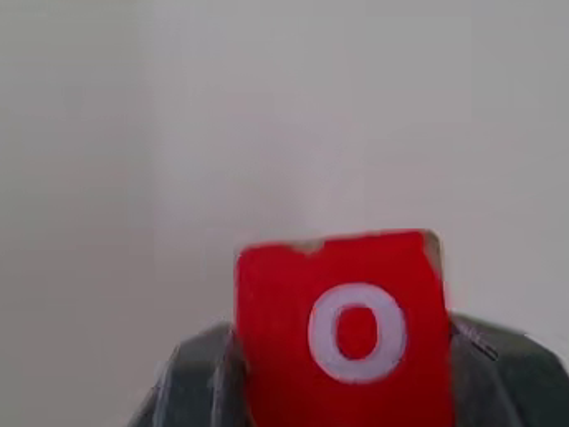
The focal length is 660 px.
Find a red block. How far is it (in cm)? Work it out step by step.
Location: (348, 338)
Edge pixels: (242, 342), (449, 335)
Span in the image = √((449 - 242)² + (342 - 335)²) = 207 px
Actual span ≈ 3.1 cm
Distance from the camera = focal length · actual span / span in the image = 660 · 3.1 / 207 = 9.9 cm
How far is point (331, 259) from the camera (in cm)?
10.0
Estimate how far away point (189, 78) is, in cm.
15.7
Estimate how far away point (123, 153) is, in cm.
15.1
